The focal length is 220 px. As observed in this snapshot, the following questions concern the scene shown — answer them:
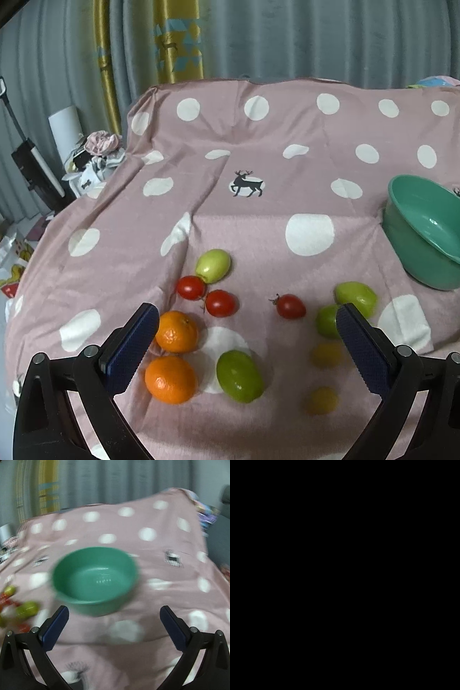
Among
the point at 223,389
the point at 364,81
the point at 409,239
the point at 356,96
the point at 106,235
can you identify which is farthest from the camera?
the point at 364,81

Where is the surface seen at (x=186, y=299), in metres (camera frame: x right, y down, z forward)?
(-0.051, 0.078, 0.236)

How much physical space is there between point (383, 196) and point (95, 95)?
1331 millimetres

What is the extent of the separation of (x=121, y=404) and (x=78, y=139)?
1170 millimetres

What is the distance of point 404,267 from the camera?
214mm

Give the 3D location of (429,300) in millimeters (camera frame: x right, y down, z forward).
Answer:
(254, 87, 180)

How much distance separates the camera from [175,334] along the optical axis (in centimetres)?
17.3

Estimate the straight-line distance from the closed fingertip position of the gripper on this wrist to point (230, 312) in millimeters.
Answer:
95

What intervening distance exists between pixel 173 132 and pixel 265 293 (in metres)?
0.529

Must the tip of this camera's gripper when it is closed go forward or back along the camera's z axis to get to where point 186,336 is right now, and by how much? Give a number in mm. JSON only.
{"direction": "forward", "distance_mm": 48}

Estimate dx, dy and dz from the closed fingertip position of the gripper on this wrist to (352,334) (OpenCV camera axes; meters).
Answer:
(0.045, 0.006, -0.048)

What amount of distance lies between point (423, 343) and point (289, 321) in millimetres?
148

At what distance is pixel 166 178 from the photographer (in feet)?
1.508

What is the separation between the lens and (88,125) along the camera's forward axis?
36.15 inches

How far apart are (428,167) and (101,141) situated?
1009 millimetres

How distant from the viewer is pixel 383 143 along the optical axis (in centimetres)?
45.8

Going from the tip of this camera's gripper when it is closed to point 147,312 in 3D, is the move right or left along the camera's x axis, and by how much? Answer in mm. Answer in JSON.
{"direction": "left", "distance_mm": 52}

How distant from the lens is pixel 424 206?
0.275m

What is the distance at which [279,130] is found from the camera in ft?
1.750

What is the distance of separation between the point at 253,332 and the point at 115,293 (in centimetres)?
18.3

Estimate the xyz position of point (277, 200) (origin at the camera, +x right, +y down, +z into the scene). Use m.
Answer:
(0.082, -0.052, 0.366)

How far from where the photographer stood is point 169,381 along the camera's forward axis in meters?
0.136

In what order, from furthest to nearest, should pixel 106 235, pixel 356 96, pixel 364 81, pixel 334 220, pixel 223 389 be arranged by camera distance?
pixel 364 81
pixel 356 96
pixel 106 235
pixel 334 220
pixel 223 389

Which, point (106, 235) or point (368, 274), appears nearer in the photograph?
point (368, 274)

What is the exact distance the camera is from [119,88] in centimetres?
75.9

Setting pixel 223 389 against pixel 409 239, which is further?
pixel 409 239

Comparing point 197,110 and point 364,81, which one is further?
point 364,81
